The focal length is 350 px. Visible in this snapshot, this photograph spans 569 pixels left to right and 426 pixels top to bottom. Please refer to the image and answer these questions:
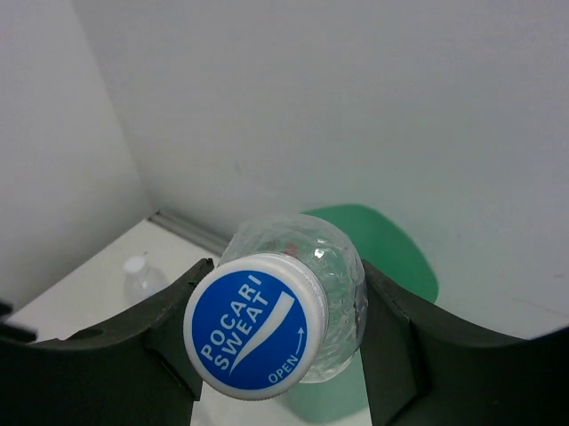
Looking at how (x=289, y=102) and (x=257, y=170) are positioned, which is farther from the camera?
(x=257, y=170)

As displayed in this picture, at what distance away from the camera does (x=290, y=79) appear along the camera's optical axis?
524 millimetres

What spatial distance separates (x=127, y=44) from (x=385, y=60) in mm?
533

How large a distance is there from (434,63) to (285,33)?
0.208 meters

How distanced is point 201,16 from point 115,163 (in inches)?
19.83

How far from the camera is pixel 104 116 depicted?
2.740 ft

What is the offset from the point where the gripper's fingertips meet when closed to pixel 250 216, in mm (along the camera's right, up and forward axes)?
(-87, 24, 627)

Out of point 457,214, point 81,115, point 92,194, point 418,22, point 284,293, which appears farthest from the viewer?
point 92,194

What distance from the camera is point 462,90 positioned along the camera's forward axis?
401mm

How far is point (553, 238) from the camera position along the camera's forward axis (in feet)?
1.431

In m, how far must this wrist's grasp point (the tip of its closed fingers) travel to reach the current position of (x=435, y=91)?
0.366

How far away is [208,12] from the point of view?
539mm

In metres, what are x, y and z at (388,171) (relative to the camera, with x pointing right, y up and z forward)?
(0.144, 0.068, 0.517)

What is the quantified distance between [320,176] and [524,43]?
1.076 ft

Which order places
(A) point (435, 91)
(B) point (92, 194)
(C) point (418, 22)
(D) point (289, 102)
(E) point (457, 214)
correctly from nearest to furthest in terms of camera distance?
(C) point (418, 22), (A) point (435, 91), (E) point (457, 214), (D) point (289, 102), (B) point (92, 194)

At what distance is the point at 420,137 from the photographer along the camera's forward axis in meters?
0.461

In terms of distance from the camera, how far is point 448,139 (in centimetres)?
44.2

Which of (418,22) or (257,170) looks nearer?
(418,22)

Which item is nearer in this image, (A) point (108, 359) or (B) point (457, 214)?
(A) point (108, 359)

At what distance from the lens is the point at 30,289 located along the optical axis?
0.822 metres

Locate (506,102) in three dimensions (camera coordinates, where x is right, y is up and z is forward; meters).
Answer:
(0.238, 0.127, 0.383)

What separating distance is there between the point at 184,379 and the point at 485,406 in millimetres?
75

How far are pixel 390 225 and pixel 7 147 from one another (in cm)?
74.9

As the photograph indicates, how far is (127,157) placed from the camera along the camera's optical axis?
0.925 metres

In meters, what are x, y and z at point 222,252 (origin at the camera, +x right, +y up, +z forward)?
(-0.159, -0.082, 0.815)

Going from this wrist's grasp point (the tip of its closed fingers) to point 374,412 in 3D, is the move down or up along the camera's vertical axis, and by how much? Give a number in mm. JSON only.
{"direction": "down", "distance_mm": 40}

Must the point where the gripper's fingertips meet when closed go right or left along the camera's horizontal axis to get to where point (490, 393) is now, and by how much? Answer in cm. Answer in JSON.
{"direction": "right", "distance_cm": 3.3}
